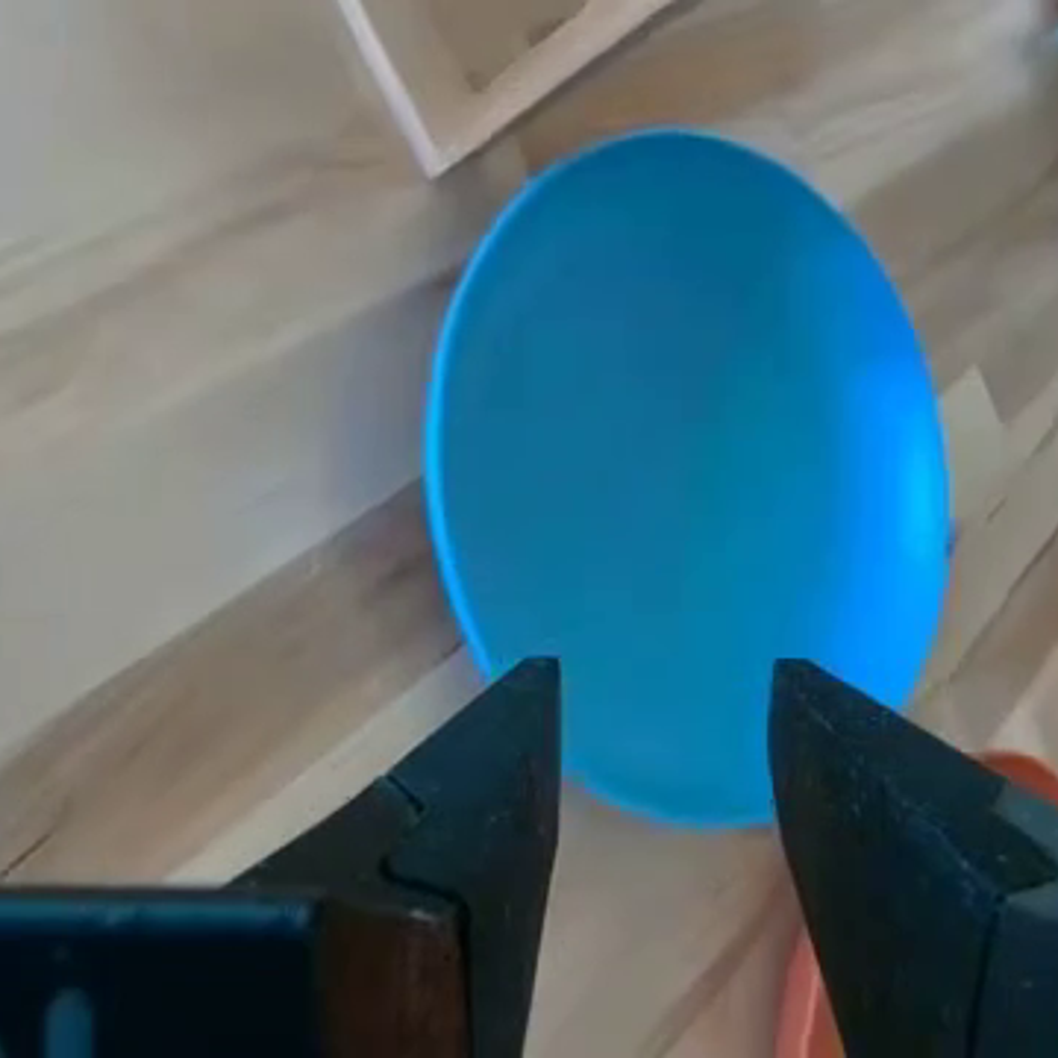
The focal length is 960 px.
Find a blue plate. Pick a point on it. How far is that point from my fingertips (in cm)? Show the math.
Where the fingertips would meet: at (679, 704), depth ≈ 11.0 cm
Blue plate: at (692, 483), depth ≈ 30.1 cm
Ahead = object depth − fingertip depth = 30.1 − 11.0 = 19.1 cm
Right of the fingertips ≈ 2.2 cm
Down from the fingertips ≈ -3.6 cm
Straight-line distance = √(ahead² + right² + down²) = √(19.1² + 2.2² + (-3.6)²) = 19.6 cm
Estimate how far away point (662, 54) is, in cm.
31.3
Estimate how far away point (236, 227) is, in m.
0.228
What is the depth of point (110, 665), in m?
0.207
